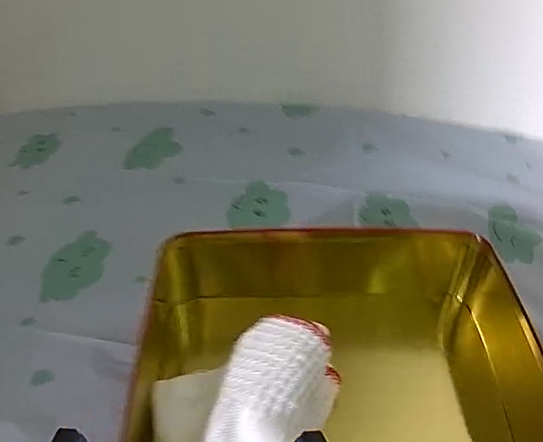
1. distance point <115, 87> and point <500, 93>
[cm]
approx 39.4 centimeters
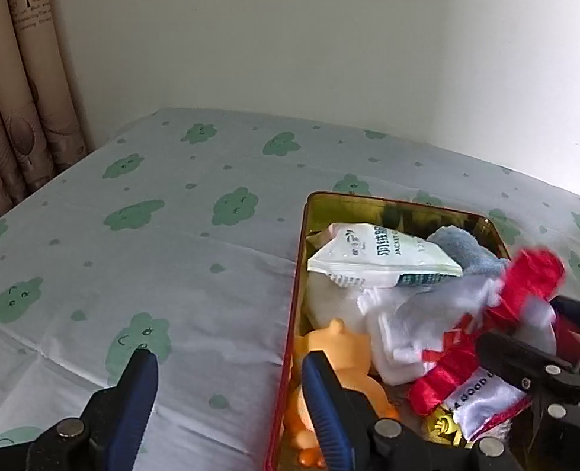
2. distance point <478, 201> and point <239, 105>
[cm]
approx 39.6 centimeters
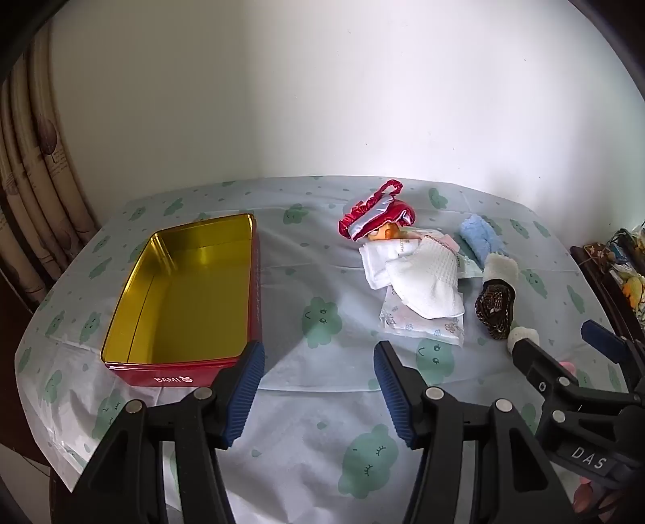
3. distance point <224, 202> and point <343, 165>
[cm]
approx 27.2 centimeters
